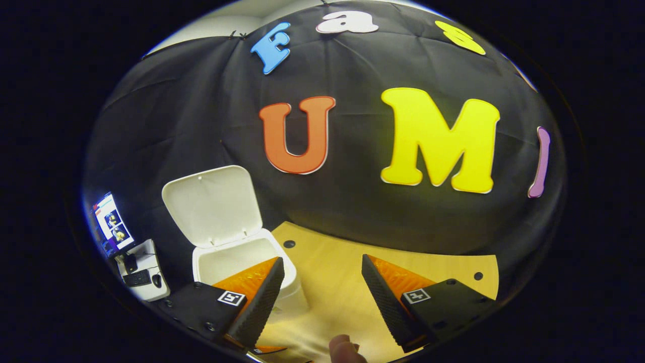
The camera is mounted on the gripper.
Is the bin @ [236, 262] at a shallower depth than the wooden table @ [428, 267]? Answer yes or no.

Yes

Depth comparison between pixel [323, 96] and pixel [197, 211]: which is farther? Answer in a sentence.

It's pixel [323, 96].

Find the distance between pixel [382, 153] and the camera. In cm, please. Roughly is fine. Tell me briefly.

Close to 41 cm.

In terms of depth, which comes first from the camera: pixel [452, 138] or pixel [299, 109]? Tell me briefly.

Pixel [452, 138], it seems.

So how far away from us is pixel [398, 176] in this picture? In cm, please. Roughly is fine. Answer in a sentence.

It's about 41 cm away.

From this vantage point, how far off is pixel [414, 236]? In cm, please. Roughly is fine. Tell me briefly.

Somewhere near 45 cm.

Distance of the wooden table @ [428, 267] relative to the bin @ [236, 262]? In cm, please. Roughly is fine. Tell me briefly.

About 63 cm, straight-line.

Judging from the image, how far is pixel [299, 109] from pixel [382, 153]? In cm, please. Roughly is fine. Tell me briefly.

About 31 cm, straight-line.

